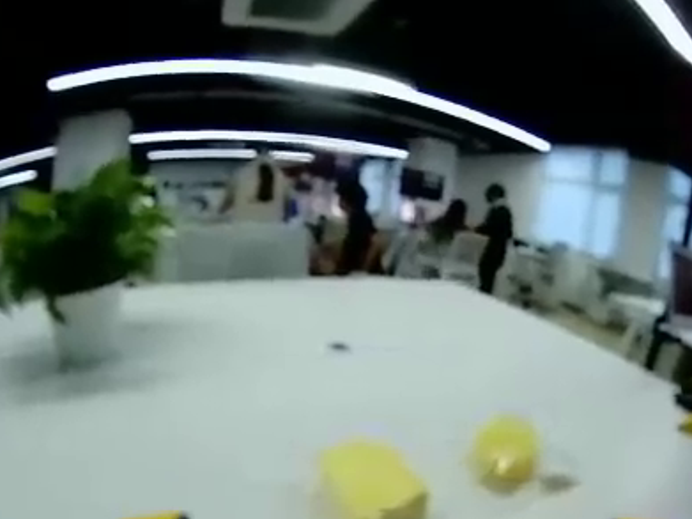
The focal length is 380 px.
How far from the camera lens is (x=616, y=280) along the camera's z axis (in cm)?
362.1

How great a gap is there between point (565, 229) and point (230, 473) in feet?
17.414

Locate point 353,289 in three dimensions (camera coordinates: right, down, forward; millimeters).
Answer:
(21, 89, 1098)

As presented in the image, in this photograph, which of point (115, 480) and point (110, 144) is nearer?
point (115, 480)

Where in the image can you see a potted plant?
[84,263]

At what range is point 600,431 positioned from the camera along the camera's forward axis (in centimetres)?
39.6

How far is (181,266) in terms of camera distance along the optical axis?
1197mm

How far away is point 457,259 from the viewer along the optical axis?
3.028 metres

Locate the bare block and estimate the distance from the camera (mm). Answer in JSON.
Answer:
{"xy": [372, 491], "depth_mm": 247}

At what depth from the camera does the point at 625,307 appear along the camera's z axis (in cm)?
170.2

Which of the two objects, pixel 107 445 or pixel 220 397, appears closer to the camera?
pixel 107 445

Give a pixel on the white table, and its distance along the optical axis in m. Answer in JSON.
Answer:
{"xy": [225, 401], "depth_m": 0.441}

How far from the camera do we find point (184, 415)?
15.57 inches

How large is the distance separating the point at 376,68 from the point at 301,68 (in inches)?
32.10

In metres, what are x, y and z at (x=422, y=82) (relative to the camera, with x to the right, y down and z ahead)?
(0.821, -2.209, 4.115)

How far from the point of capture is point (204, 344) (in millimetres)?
619

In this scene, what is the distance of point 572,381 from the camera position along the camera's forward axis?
564 mm

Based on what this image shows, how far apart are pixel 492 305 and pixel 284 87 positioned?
14.953 feet

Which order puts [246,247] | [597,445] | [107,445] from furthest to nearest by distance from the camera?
[246,247]
[597,445]
[107,445]

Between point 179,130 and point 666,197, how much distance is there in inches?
261.49
